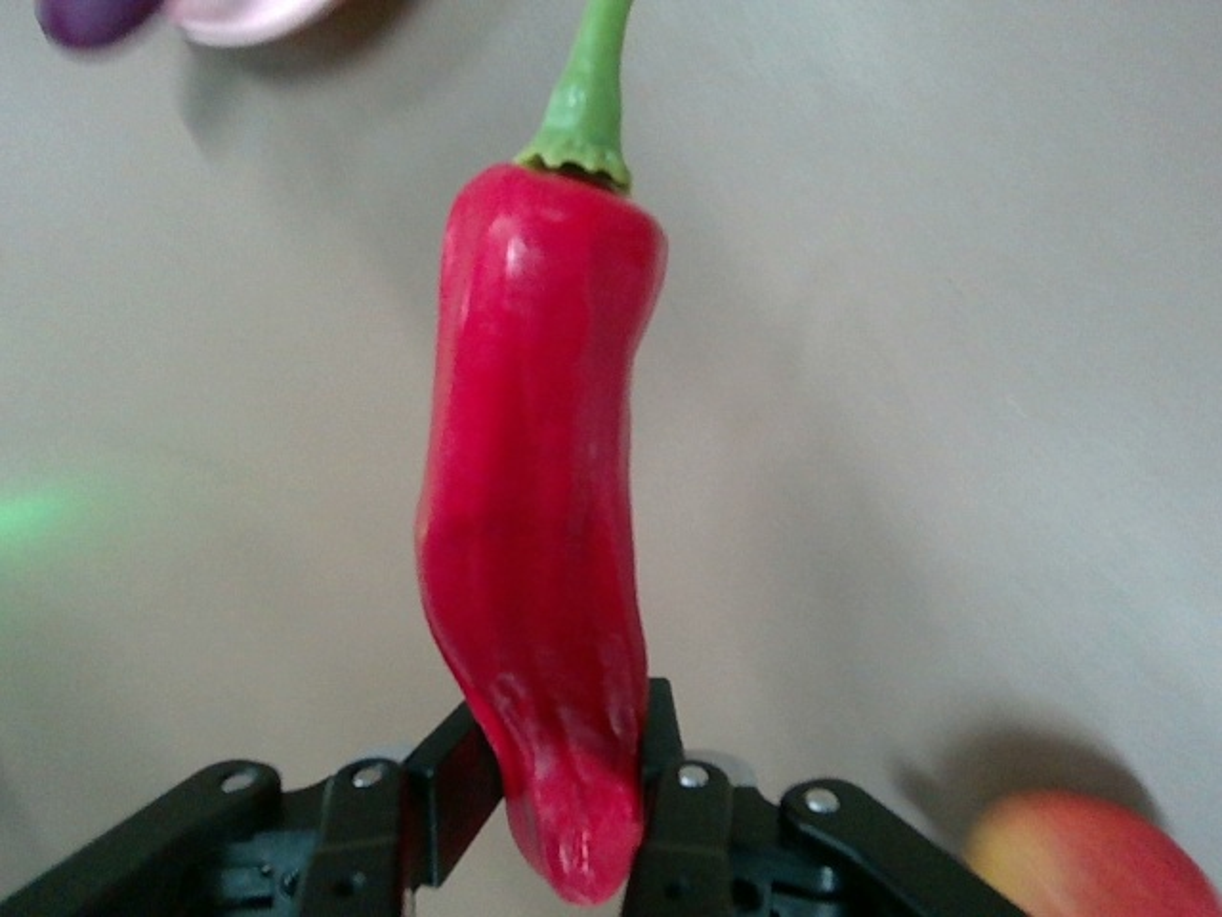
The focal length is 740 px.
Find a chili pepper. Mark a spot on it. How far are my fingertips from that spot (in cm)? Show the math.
Where the fingertips would meet: pixel (570, 746), depth ≈ 16.4 cm
Chili pepper: pixel (554, 266), depth ≈ 9.5 cm
Ahead = object depth − fingertip depth = 9.5 − 16.4 = -6.9 cm
Right of the fingertips ≈ 0.2 cm
Down from the fingertips ≈ -8.8 cm
Straight-line distance = √(ahead² + right² + down²) = √((-6.9)² + 0.2² + (-8.8)²) = 11.2 cm
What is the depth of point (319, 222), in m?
0.343
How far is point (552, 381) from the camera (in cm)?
9.9
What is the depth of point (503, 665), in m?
0.112
